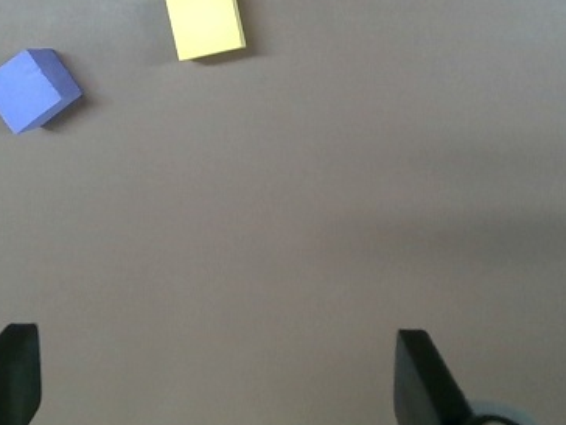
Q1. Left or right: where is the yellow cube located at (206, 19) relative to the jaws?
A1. left

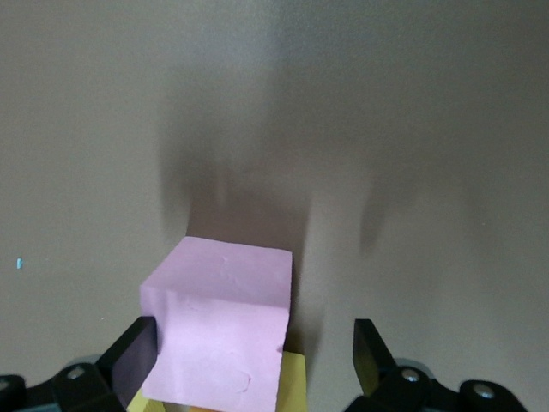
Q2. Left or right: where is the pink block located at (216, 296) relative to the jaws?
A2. left

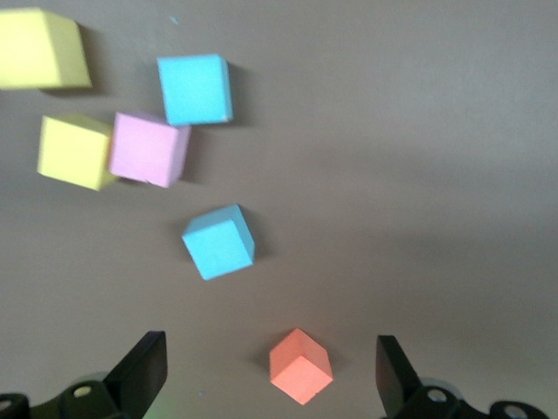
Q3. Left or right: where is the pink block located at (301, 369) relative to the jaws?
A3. right

